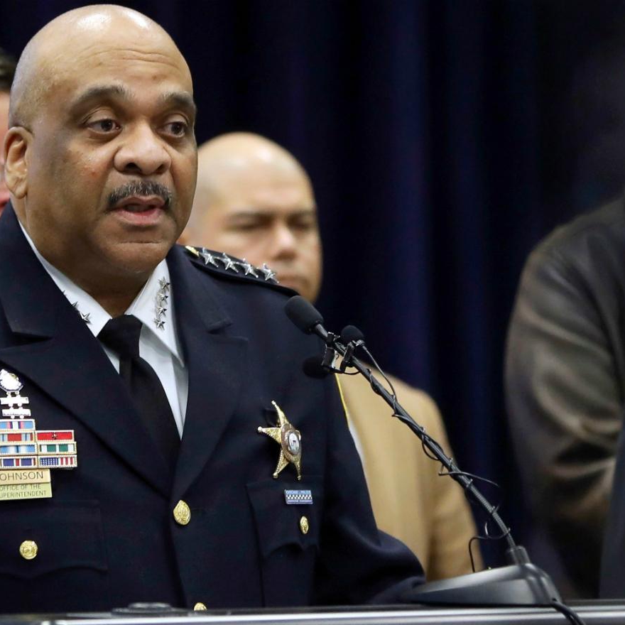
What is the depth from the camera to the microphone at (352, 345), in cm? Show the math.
Opposite edges: (352, 325), (352, 366)
Actual size across the view ≈ 3.4 cm
Size in the image = 366 - 325 = 41 px
Focal length ≈ 6340 px
Distance from the camera = focal length × actual size / size in the image = 6340 × 3.4 / 41 = 525.8 cm
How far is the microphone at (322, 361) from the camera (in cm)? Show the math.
Opposite edges: (302, 369), (337, 369)
Actual size across the view ≈ 2.9 cm
Size in the image = 337 - 302 = 35 px
Distance from the camera = focal length × actual size / size in the image = 6340 × 2.9 / 35 = 525.3 cm
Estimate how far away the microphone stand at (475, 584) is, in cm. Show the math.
Opposite edges: (318, 327), (530, 605)
Actual size across the view ≈ 27.9 cm
Size in the image = √((530 - 318)² + (605 - 327)²) = 350 px
Distance from the camera = focal length × actual size / size in the image = 6340 × 27.9 / 350 = 505.4 cm
